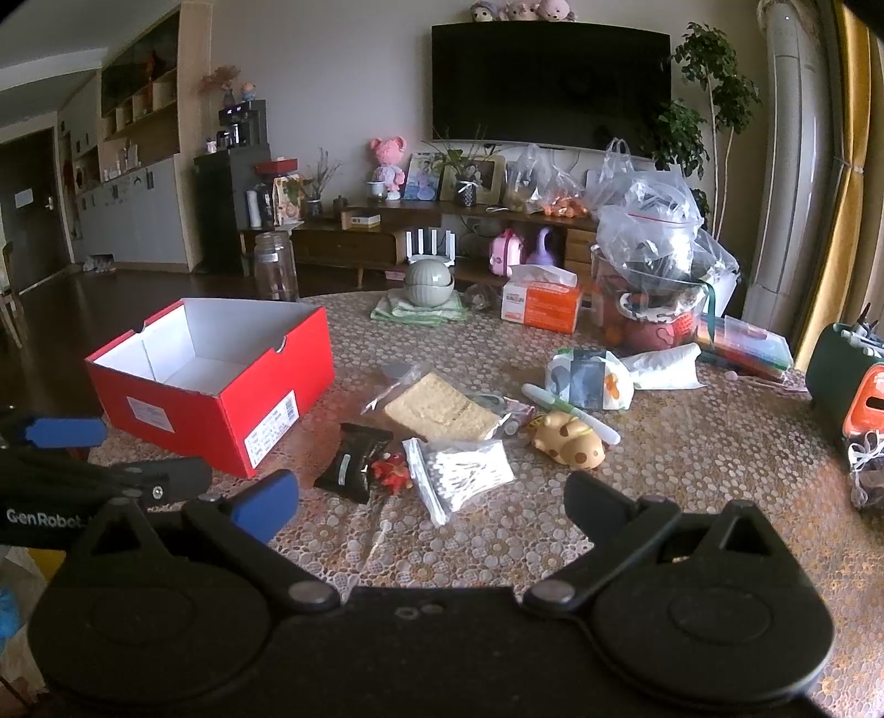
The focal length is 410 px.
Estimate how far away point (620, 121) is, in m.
1.492
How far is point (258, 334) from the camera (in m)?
0.556
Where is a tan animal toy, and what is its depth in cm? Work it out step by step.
Position in the image: (563, 437)
Endpoints: (558, 462), (584, 423)
Apparent size = √((584 - 558)² + (462 - 423)²) = 47 px
True size ≈ 4.7 cm
Distance from the camera = focal length × true size / apparent size = 410 × 4.7 / 47 = 41.0 cm
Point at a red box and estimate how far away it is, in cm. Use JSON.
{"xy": [213, 380], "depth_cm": 55.5}
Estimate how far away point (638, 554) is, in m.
0.065
